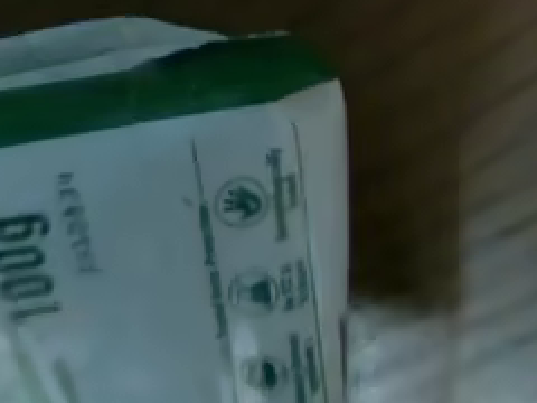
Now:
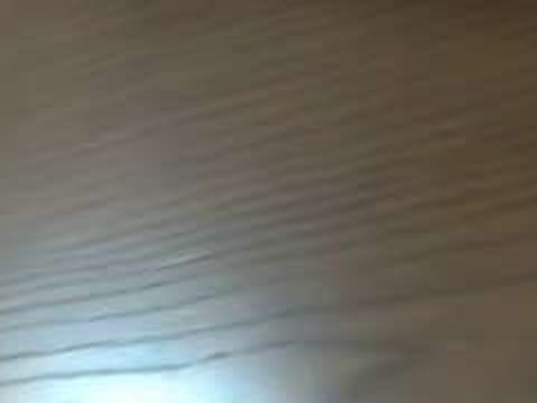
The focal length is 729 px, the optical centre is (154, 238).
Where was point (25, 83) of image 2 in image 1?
out of view
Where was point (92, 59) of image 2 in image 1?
out of view
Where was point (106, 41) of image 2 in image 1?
out of view
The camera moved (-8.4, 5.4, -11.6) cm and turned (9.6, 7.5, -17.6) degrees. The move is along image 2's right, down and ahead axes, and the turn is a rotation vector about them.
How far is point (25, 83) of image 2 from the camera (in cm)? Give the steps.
Match in image 1: out of view, so can't triangulate
Depth ~ 21.5 cm
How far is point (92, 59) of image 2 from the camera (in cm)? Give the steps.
Match in image 1: out of view, so can't triangulate
Depth ~ 21.2 cm
